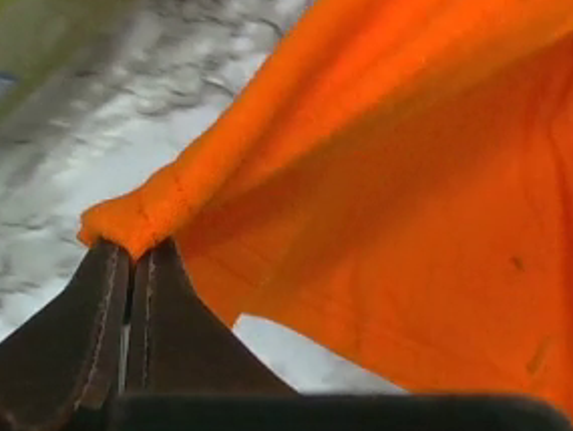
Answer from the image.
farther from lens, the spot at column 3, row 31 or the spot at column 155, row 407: The spot at column 3, row 31.
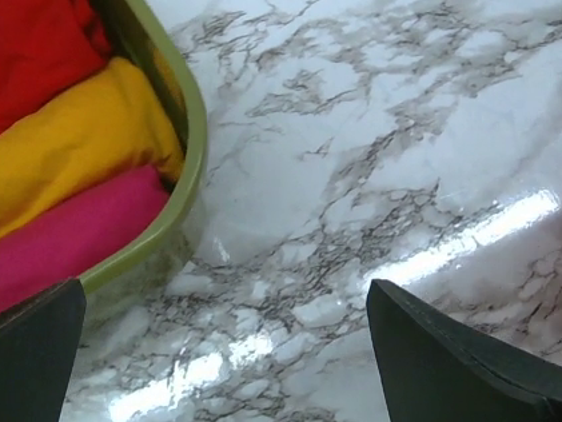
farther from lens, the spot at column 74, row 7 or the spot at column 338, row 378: The spot at column 338, row 378.
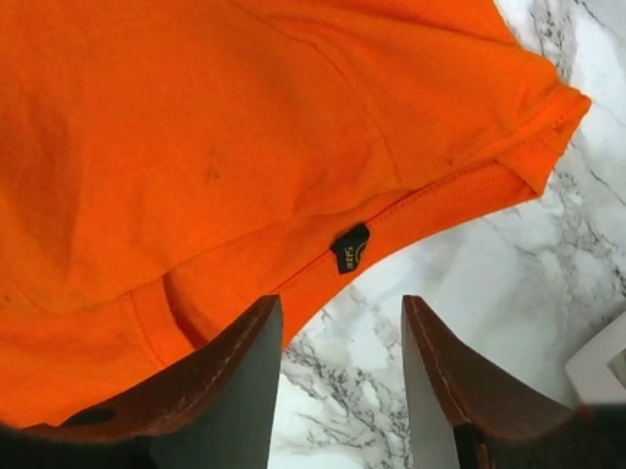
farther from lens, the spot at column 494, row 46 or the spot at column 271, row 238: The spot at column 271, row 238.
